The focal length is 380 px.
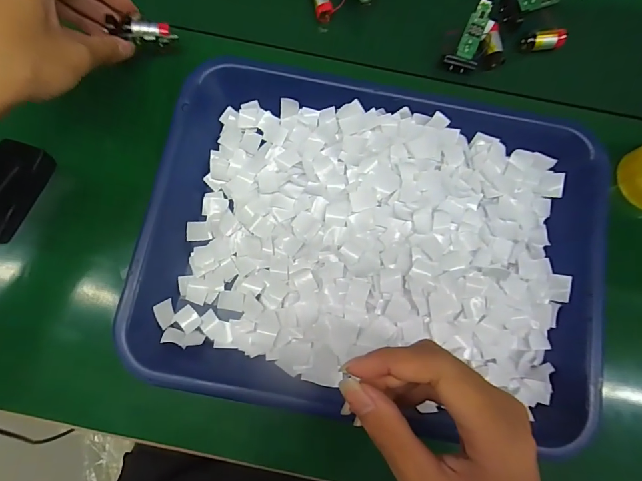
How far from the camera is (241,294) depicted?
289mm

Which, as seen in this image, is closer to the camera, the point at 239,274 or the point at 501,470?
the point at 501,470

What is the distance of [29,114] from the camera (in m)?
0.312

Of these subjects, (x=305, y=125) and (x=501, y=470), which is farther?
(x=305, y=125)

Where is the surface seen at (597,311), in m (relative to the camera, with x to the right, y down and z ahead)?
(0.196, 0.051, 0.274)

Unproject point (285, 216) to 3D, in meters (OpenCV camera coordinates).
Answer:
(-0.029, -0.019, 0.299)

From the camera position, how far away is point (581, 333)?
277mm

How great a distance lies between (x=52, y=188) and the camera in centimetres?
35.0

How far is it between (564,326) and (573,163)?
13.0cm

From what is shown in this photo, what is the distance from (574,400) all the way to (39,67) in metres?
0.412

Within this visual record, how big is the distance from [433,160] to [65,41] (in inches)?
10.52

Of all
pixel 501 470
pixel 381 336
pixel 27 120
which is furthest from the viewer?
pixel 27 120

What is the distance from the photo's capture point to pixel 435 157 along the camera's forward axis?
0.981 ft

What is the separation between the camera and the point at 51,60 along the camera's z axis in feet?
0.754

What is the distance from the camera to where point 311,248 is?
11.46 inches

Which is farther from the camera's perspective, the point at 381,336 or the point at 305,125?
the point at 305,125

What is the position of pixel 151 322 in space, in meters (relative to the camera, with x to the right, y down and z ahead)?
(-0.124, 0.060, 0.272)

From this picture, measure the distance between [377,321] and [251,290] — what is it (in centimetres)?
9.8

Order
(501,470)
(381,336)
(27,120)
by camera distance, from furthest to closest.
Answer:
1. (27,120)
2. (381,336)
3. (501,470)

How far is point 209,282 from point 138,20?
0.723 ft

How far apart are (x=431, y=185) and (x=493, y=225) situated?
2.33 inches

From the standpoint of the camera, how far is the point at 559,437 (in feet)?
0.866

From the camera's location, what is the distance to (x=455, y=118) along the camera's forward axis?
1.002 feet
